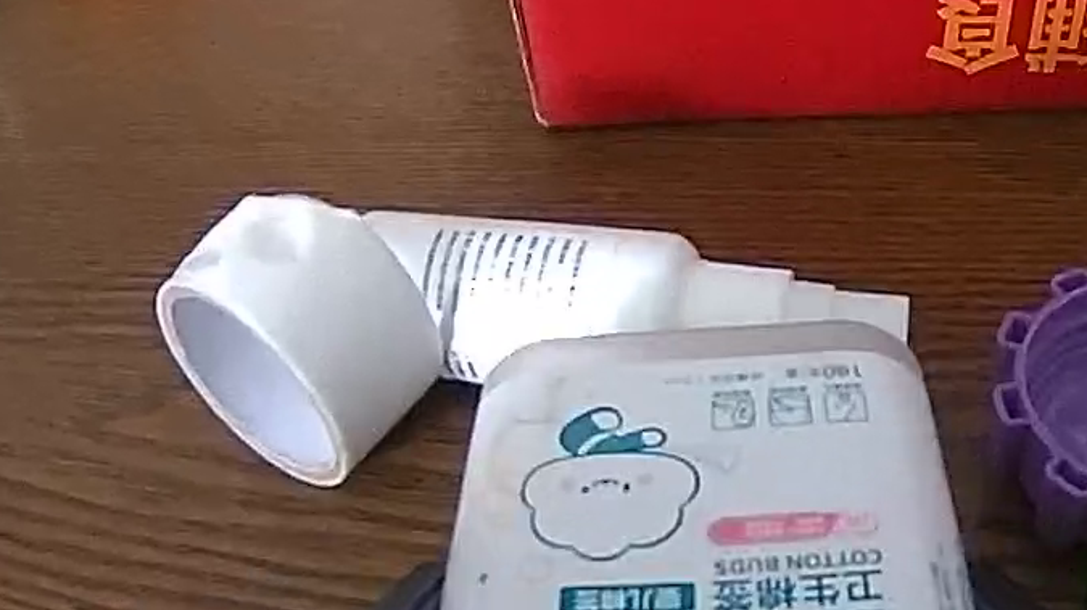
Query: Hey, quick question: would the white tape roll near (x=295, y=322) be too wide for the gripper if the fingers open to 10 cm?
A: No B: Yes
Result: A: No
Query: Does the white tape roll need moving right or left to be centred horizontally in the frame?
A: left B: right
Result: B: right
